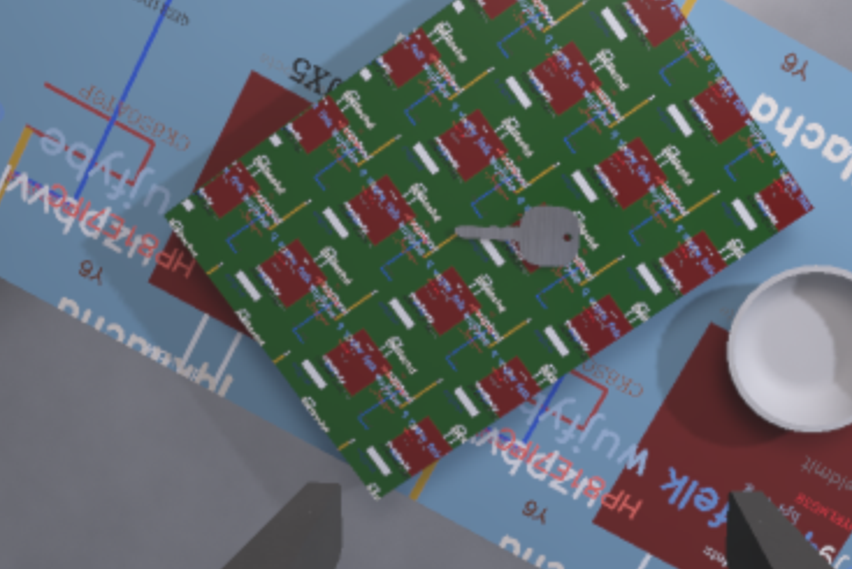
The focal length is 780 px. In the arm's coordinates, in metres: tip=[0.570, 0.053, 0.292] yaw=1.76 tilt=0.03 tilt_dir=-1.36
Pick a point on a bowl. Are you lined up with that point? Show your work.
Bowl: pixel (813, 349)
Going straight down, the gripper lands at: (551, 276)
Offset right in the image ≈ 0.126 m
Offset up in the image ≈ -0.037 m
Image right, in the arm's axes = (cos(yaw), sin(yaw)) = (cos(1.76), sin(1.76)) = (-0.188, 0.982)
Image up, in the arm's axes = (-sin(yaw), cos(yaw)) = (-0.982, -0.188)
Move = offset right × image right + offset up × image up = 0.126 × (-0.188, 0.982) + (-0.037) × (-0.982, -0.188) = (0.013, 0.131) m
Target = tip + move = (0.570, 0.053) + (0.013, 0.131) = (0.583, 0.184) m
Length of the move = √(0.013² + 0.131²) = 0.132 m
Lined up (within 0.02 m)? 0.132 ≥ 0.02, so no
